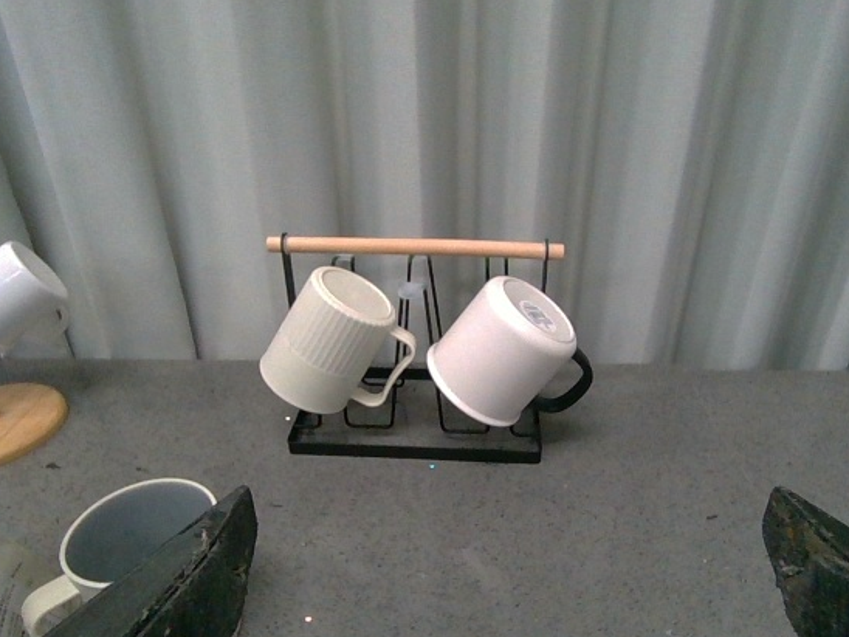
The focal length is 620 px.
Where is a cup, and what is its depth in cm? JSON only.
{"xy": [327, 341], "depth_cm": 46.8}
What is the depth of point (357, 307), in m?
0.474
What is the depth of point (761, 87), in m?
0.576
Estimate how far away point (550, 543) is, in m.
0.464
